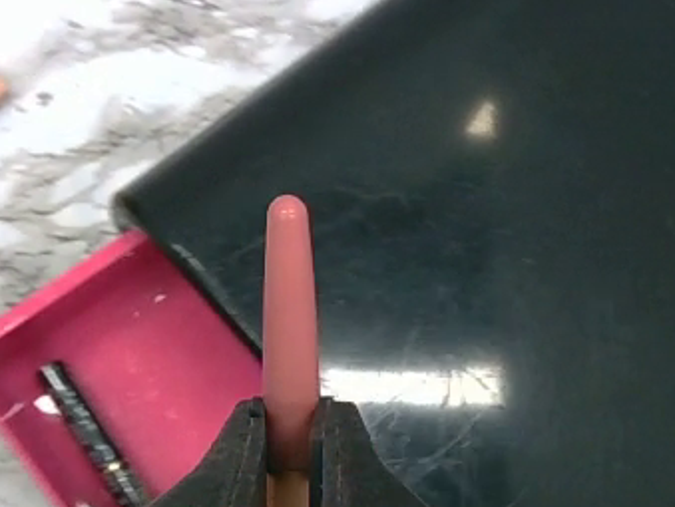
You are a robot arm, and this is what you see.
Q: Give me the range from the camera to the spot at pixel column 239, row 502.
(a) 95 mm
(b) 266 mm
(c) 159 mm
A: a
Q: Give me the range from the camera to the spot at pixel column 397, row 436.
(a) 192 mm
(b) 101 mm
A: a
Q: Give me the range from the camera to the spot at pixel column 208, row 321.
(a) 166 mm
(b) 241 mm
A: b
